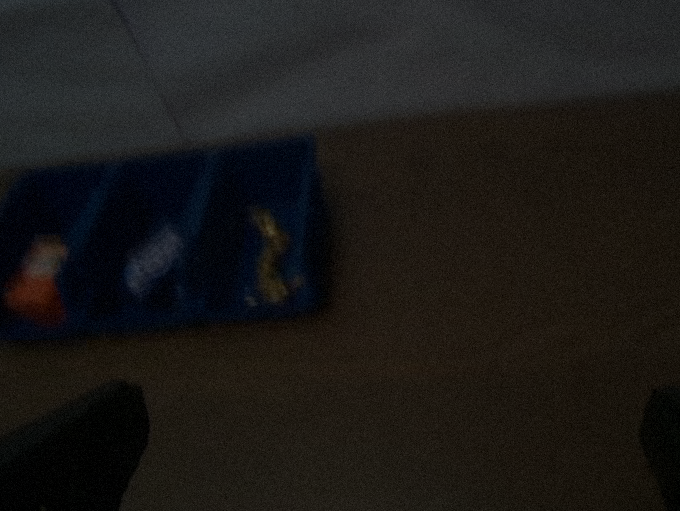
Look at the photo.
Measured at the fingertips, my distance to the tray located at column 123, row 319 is 41 centimetres.
